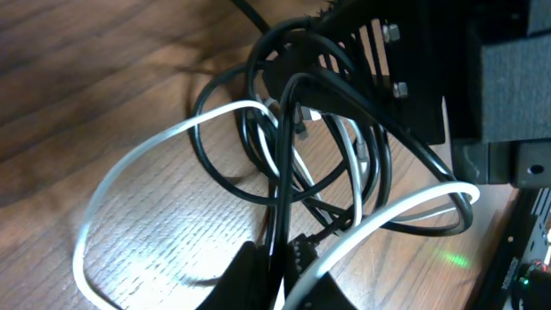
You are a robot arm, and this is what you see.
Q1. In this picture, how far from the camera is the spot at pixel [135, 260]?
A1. 147mm

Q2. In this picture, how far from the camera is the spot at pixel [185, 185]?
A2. 159mm

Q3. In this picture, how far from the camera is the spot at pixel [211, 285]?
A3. 169mm

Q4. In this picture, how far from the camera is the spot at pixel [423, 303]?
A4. 292mm

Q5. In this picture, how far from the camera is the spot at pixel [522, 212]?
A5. 398mm

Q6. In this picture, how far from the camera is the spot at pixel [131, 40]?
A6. 142mm

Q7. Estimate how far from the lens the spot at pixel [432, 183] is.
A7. 292mm

